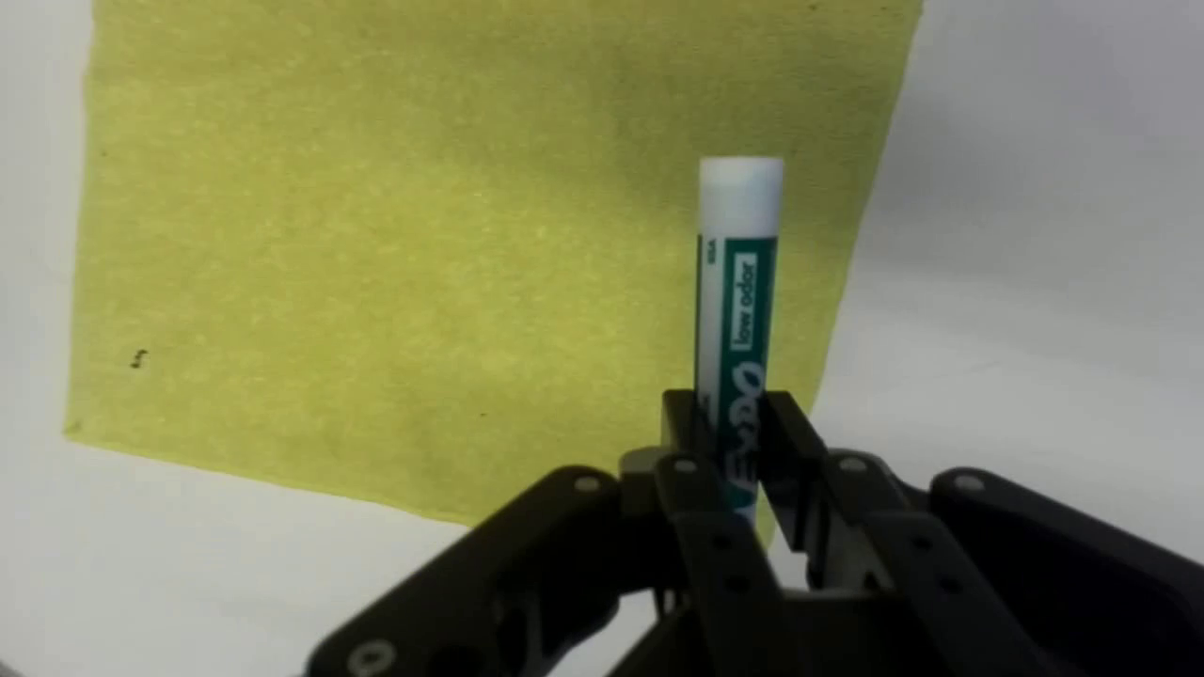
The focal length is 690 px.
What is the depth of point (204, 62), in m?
0.279
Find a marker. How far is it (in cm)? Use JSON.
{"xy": [741, 180], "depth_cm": 14.8}
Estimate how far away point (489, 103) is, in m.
0.273
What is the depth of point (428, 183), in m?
0.280
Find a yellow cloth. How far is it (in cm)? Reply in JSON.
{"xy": [387, 280], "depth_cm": 28.9}
